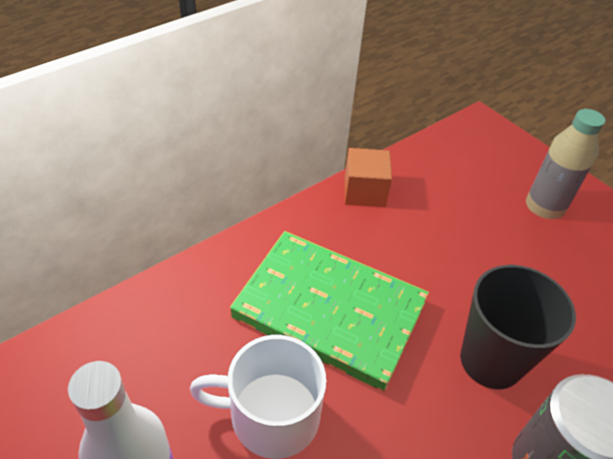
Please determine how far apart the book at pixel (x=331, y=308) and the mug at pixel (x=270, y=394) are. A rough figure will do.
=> 112 millimetres
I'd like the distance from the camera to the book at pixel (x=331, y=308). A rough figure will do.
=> 639 millimetres
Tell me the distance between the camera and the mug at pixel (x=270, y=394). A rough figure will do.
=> 588 millimetres
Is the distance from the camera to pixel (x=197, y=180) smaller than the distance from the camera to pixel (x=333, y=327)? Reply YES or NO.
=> NO
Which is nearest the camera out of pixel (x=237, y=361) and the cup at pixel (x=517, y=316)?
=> pixel (x=237, y=361)
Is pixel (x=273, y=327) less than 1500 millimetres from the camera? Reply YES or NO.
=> YES
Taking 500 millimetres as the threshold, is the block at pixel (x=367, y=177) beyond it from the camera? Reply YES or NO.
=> YES
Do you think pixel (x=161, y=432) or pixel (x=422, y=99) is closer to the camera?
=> pixel (x=161, y=432)
